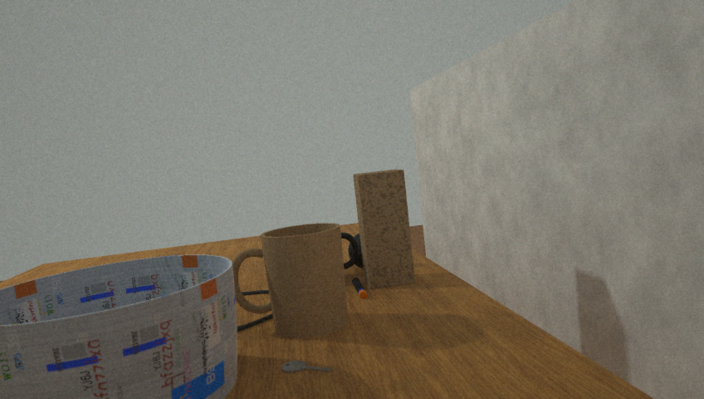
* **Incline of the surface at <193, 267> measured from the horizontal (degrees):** 88
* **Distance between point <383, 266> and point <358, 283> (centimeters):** 4
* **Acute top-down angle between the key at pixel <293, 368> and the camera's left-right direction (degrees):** 35
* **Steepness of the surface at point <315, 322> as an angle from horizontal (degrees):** 88
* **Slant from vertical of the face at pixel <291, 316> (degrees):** 2
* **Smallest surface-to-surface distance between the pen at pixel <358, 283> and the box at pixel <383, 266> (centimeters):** 1
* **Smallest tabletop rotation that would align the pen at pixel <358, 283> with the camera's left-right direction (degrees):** 83
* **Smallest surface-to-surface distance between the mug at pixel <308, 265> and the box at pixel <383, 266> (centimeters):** 10
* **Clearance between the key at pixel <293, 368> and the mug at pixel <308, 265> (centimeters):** 7
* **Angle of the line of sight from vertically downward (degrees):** 85
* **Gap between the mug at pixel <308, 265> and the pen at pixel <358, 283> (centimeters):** 6
